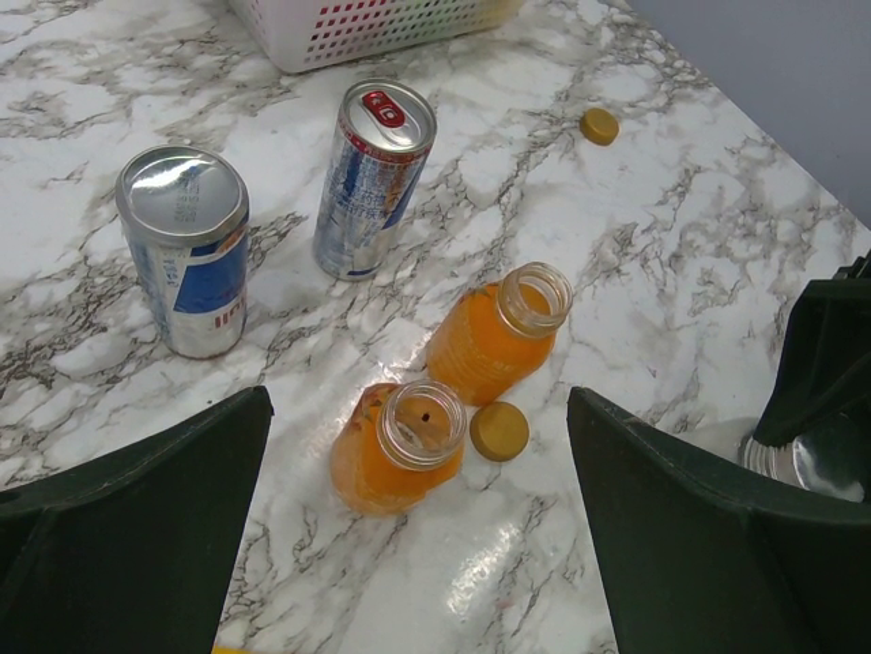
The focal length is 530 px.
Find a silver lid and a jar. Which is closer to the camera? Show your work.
Silver lid: pixel (180, 196), depth ≈ 22.0 cm
Jar: pixel (494, 339), depth ≈ 30.0 cm
Comparison: 22.0 < 30.0
Answer: silver lid
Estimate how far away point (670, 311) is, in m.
0.473
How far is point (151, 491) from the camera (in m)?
0.090
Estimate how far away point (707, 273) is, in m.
0.510
